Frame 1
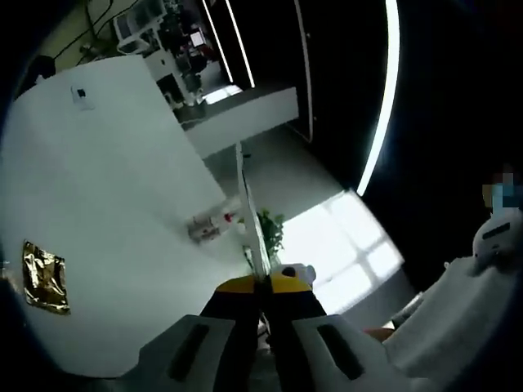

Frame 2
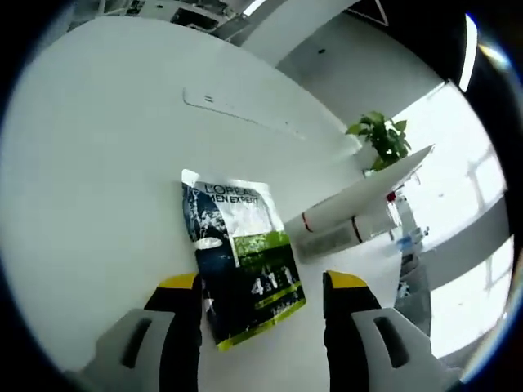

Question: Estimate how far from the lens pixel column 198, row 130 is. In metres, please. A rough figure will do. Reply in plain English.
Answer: In camera coordinates, pixel column 198, row 130 has a depth of 0.2 metres.

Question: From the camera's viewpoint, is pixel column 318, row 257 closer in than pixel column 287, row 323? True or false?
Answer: false

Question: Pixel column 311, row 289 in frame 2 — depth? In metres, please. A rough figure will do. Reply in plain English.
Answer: The camera's distance to pixel column 311, row 289 in frame 2 comes out to 0.2 metres.

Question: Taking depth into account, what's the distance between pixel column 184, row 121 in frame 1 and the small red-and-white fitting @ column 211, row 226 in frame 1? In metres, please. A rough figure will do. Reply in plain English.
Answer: Taking depth into account, pixel column 184, row 121 in frame 1 and the small red-and-white fitting @ column 211, row 226 in frame 1 are 1.7 metres apart.

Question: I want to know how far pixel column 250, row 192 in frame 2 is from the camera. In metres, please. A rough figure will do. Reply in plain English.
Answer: The range from the camera to pixel column 250, row 192 in frame 2 is 0.2 metres.

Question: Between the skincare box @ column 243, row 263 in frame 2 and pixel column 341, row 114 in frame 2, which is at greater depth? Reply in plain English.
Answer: Of the skincare box @ column 243, row 263 in frame 2 and pixel column 341, row 114 in frame 2, the more distant from the viewpoint is pixel column 341, row 114 in frame 2.

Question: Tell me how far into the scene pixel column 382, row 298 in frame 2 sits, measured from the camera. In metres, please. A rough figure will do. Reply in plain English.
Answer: The range from the camera to pixel column 382, row 298 in frame 2 is 0.3 metres.

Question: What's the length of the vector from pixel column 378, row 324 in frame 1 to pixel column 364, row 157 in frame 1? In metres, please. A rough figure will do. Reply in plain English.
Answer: The actual distance between pixel column 378, row 324 in frame 1 and pixel column 364, row 157 in frame 1 is close to 2.8 metres.

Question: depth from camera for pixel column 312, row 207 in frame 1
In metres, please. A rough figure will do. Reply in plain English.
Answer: The camera's distance to pixel column 312, row 207 in frame 1 comes out to 2.9 metres.

